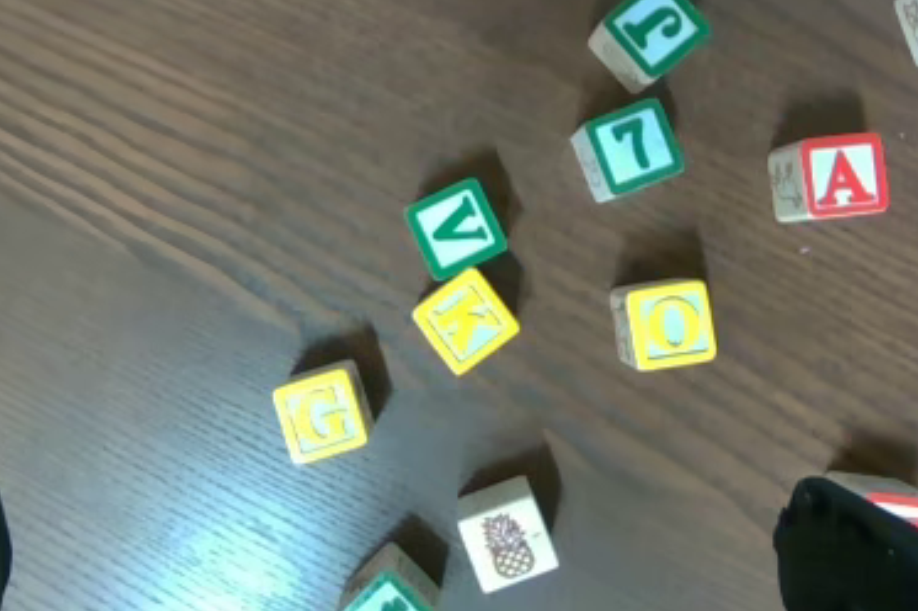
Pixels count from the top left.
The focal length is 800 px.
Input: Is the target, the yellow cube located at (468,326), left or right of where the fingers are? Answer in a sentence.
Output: In the photo, the yellow cube located at (468,326) is found to the right of the gripper.
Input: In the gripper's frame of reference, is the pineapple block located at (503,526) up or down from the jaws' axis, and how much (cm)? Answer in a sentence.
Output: In gripper coordinates, the vertical correction needed to align with the pineapple block located at (503,526) is 15.3 cm down.
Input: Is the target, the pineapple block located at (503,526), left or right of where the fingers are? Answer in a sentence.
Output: In the photo, the pineapple block located at (503,526) is found to the right of the gripper.
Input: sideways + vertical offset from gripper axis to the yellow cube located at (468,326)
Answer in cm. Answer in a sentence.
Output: In the end effector's frame, pointing the fingers straight at the yellow cube located at (468,326) calls for a shift of 3.2 cm right and 8.8 cm down.
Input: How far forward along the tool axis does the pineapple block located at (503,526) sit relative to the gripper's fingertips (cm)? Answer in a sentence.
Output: The approach-axis offset between the TCP and the pineapple block located at (503,526) is 14.9 cm.
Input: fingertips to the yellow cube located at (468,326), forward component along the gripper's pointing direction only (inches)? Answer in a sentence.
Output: Ignoring sideways offset, the yellow cube located at (468,326) is ahead of the fingertips along the gripper's pointing direction by 7.3 in.
